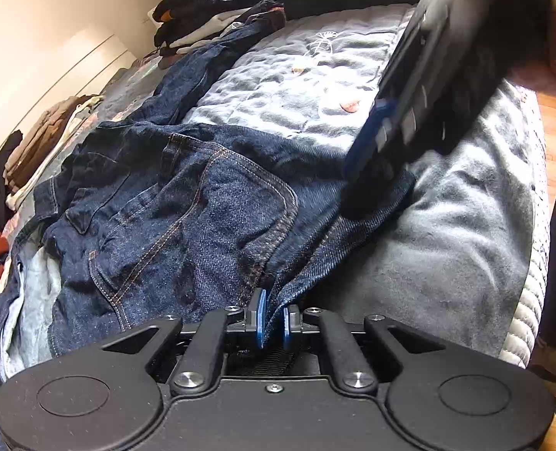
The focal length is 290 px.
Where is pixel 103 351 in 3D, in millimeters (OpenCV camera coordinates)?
(-48, 35, 63)

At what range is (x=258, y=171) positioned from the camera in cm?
21.7

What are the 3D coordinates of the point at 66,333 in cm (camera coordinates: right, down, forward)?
(-19.1, 9.7, 19.7)

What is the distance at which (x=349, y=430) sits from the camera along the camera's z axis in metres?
0.04

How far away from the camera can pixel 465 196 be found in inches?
5.74

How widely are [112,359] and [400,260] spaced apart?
0.14 meters

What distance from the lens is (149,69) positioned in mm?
1005

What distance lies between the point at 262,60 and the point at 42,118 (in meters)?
1.27

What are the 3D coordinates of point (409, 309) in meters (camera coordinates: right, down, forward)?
(0.063, 0.040, 0.124)

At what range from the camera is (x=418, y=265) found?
135mm

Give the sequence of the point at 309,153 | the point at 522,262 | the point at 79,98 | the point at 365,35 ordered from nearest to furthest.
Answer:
the point at 522,262
the point at 309,153
the point at 365,35
the point at 79,98

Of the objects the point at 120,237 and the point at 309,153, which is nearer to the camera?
the point at 309,153

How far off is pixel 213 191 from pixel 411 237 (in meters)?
0.15

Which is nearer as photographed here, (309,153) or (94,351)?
(94,351)

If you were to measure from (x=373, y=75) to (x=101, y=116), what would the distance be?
1.04 m

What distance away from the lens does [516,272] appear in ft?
0.38

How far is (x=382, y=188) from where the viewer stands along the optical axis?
0.17 meters

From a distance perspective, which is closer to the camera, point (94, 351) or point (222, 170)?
point (94, 351)

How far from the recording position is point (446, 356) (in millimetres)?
64

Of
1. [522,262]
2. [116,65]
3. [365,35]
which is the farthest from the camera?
[116,65]

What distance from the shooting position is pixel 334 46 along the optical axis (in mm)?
357

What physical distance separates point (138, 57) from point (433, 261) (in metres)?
2.07
